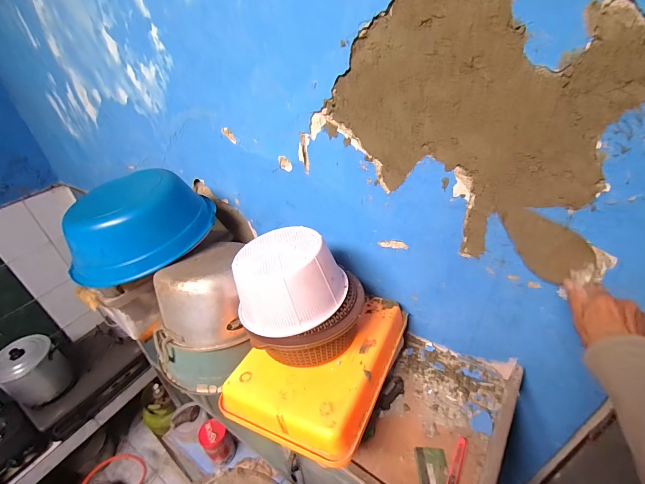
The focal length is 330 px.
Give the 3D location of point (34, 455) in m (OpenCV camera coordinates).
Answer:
(-1.429, 1.059, 1.622)

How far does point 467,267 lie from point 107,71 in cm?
107.3

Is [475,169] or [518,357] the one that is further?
[518,357]

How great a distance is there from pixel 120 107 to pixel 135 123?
0.058 meters

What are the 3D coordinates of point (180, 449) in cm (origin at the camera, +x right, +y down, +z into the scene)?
(-58.0, 84.6, 133.2)

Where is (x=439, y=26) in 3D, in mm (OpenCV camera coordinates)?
(153, -281, 427)

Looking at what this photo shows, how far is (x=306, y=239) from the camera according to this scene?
575 millimetres

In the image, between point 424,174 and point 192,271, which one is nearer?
point 424,174

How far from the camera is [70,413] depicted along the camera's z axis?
1.695 m

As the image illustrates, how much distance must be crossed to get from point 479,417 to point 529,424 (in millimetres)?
171

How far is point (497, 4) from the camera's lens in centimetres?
38.2

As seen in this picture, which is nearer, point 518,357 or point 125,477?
point 518,357

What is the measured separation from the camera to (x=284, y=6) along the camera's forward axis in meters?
0.524

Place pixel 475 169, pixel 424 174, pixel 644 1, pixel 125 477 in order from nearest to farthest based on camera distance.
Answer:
pixel 644 1, pixel 475 169, pixel 424 174, pixel 125 477

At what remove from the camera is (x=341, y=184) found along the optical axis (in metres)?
0.666

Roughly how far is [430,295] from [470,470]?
30.9 cm

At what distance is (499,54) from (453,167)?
15.8 cm

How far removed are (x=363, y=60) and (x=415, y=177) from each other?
20.2cm

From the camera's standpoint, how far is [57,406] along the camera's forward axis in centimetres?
171.5

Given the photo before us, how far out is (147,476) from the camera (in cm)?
199.7

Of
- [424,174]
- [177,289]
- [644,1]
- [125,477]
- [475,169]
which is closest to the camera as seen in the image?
[644,1]

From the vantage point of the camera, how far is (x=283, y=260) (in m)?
0.532

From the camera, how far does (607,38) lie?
347 mm
